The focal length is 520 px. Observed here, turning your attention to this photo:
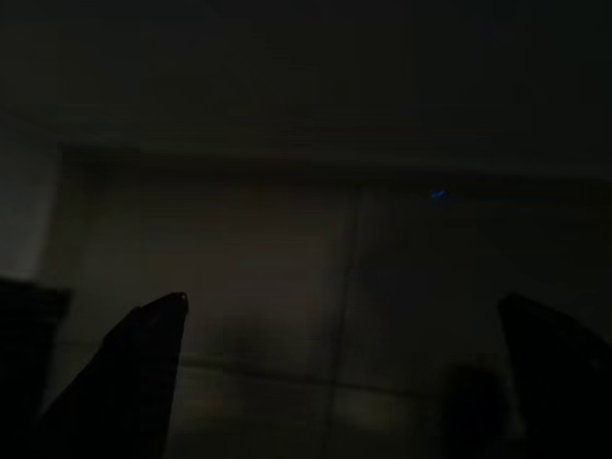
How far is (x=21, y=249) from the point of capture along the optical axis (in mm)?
648

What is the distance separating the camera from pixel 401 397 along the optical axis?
0.62m

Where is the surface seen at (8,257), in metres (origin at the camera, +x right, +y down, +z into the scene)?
(-0.362, 0.034, 0.627)

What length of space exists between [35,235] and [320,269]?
14.73 inches

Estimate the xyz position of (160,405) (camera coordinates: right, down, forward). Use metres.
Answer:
(-0.026, 0.031, 0.090)

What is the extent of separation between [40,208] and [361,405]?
0.48m

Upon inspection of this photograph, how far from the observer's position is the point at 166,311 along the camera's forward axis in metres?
0.10

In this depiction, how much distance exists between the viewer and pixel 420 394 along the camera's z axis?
61.3cm

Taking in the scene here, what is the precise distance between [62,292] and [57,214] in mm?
110

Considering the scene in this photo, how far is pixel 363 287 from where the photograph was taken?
653 mm

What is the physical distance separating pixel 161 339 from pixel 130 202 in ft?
2.33

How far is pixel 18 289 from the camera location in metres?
0.63

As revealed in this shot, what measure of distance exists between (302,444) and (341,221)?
282mm

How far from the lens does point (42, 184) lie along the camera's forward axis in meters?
0.68

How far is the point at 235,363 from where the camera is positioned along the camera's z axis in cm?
65.4

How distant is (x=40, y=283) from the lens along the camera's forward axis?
674mm

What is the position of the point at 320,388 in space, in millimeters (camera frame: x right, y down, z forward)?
(18, 194, 626)
